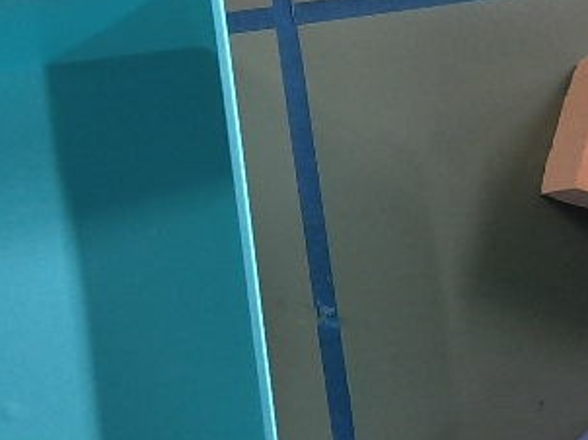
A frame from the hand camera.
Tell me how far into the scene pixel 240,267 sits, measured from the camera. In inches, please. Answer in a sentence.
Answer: The z-distance from the camera to pixel 240,267 is 15.8 inches.
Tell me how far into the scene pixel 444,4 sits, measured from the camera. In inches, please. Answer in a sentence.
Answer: The z-distance from the camera to pixel 444,4 is 15.8 inches.
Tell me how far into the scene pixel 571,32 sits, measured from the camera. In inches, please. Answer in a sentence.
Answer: The z-distance from the camera to pixel 571,32 is 15.7 inches.
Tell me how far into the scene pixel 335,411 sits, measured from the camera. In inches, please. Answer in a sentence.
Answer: The z-distance from the camera to pixel 335,411 is 15.8 inches.
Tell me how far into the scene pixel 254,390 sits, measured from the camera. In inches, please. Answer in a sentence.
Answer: The z-distance from the camera to pixel 254,390 is 15.8 inches.
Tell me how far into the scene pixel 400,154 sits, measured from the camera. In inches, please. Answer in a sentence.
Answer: The z-distance from the camera to pixel 400,154 is 15.8 inches.
